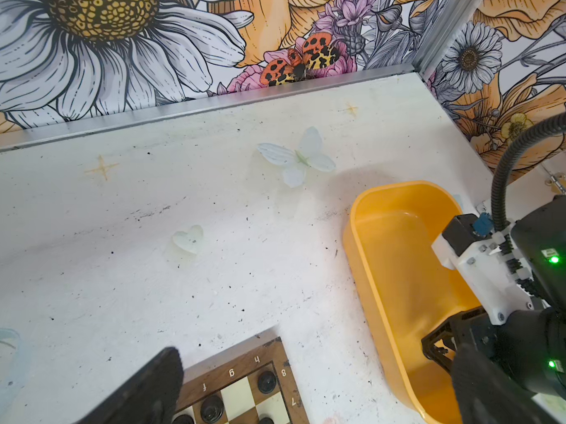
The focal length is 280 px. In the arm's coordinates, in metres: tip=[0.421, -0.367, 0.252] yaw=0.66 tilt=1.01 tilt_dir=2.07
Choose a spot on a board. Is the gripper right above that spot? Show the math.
Board: at (231, 380)
Spot straight below the gripper: (262, 374)
Offset right in the picture ≈ -0.029 m
Offset up in the picture ≈ -0.004 m
Picture right, in the arm's axes = (cos(yaw), sin(yaw)) = (cos(0.66), sin(0.66)) = (0.790, 0.613)
Picture up, in the arm's axes = (-sin(yaw), cos(yaw)) = (-0.613, 0.790)
Move = offset right × picture right + offset up × picture up = -0.029 × (0.790, 0.613) + (-0.004) × (-0.613, 0.790) = (-0.020, -0.021) m
New position = tip + move = (0.421, -0.367) + (-0.020, -0.021) = (0.401, -0.388) m
Distance to move = √((-0.020)² + (-0.021)²) = 0.029 m
Lined up (within 0.02 m)? 0.029 ≥ 0.02, so no
